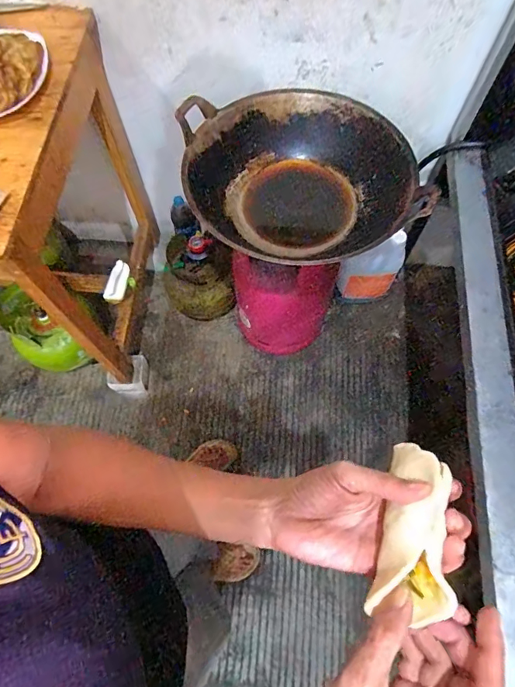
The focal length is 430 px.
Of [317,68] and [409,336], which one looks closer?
[317,68]

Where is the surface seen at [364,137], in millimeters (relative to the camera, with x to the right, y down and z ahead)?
(238, -460, 966)

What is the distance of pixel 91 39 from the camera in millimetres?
843

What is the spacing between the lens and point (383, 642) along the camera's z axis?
0.821ft

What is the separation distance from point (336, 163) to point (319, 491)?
0.888 metres

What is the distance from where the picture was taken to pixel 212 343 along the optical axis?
1.463m

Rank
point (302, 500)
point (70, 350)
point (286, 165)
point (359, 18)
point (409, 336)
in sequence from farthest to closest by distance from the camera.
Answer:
point (409, 336) > point (70, 350) > point (286, 165) > point (359, 18) > point (302, 500)

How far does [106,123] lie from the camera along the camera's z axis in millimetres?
1041

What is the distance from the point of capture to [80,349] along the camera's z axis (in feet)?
4.224

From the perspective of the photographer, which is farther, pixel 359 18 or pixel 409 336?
pixel 409 336

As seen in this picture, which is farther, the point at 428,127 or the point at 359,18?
the point at 428,127

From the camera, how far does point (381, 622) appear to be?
25.8 centimetres

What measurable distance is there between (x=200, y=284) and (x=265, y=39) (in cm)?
67.4

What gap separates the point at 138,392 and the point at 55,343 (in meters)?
0.300

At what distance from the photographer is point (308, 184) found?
101.5 cm

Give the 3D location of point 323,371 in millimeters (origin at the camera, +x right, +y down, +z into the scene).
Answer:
(225, 96, 1465)

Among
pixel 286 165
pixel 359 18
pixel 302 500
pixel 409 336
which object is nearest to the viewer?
pixel 302 500

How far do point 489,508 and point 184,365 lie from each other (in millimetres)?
996

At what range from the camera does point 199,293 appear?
136.9 cm

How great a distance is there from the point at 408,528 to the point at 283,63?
3.099ft

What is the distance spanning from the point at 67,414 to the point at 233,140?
3.365ft

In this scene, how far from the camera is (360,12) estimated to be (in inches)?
31.93

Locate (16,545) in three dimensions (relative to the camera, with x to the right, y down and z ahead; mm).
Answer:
(-109, 92, 196)
